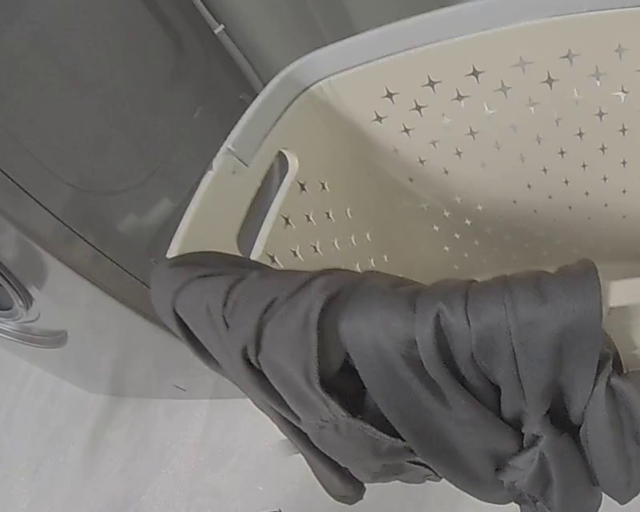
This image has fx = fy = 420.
Query: Which is the more distant of point 351,122 and point 593,346?
Result: Point 351,122
Query: Which is the more distant of point 399,205 and point 332,79?
Result: Point 399,205
Query: Which is the more distant of point 606,64 and point 407,144?
Result: Point 407,144
Query: What's the straight distance from point 399,205 over to point 351,122 (cm)? No need to be exact.
Result: Approx. 11 centimeters
Query: Range to point 176,294 (cm)? No need to be exact.
Result: Approx. 24 centimeters
Query: What is the Euclidean distance between point 332,79 and point 407,144 (cm)? No need to be exact.
Result: Approx. 10 centimeters
